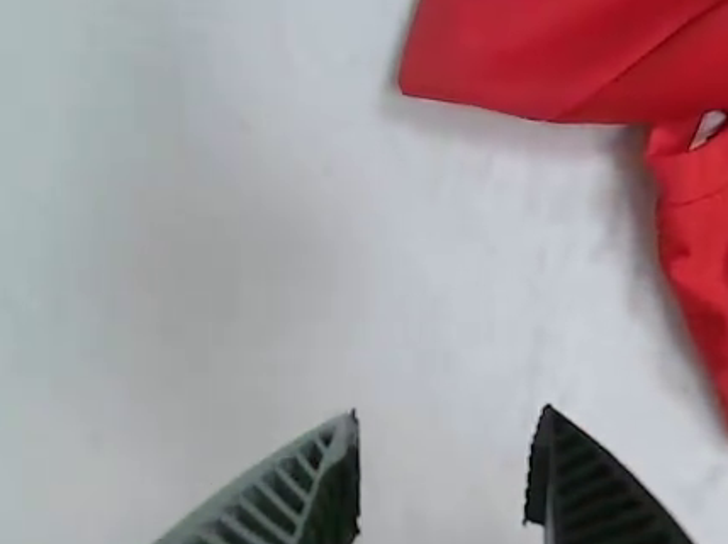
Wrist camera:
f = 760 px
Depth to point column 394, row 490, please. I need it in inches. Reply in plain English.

Relative to the camera, point column 394, row 490 sits at a depth of 10.2 in.

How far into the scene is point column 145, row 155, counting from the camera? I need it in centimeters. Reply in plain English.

The depth of point column 145, row 155 is 31.0 cm.

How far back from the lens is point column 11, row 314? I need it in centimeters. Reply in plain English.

From the viewpoint of this photo, point column 11, row 314 is 32.2 cm away.

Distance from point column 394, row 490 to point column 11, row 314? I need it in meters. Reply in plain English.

In the real scene, point column 11, row 314 and point column 394, row 490 are separated by 0.176 m, point to point.

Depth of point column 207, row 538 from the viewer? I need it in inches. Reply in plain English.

Looking through the camera, point column 207, row 538 is about 3.8 in away.

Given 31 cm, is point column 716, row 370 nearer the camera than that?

Yes

